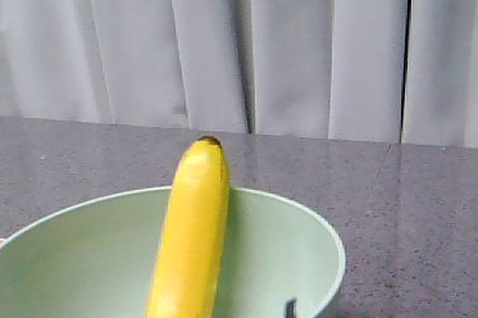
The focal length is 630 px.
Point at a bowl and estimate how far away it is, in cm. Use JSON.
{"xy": [57, 281], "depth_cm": 39.6}
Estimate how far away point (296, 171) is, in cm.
71.1
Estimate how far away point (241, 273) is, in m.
0.43
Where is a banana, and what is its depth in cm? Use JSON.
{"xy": [186, 269], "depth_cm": 37.6}
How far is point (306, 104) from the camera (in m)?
0.80
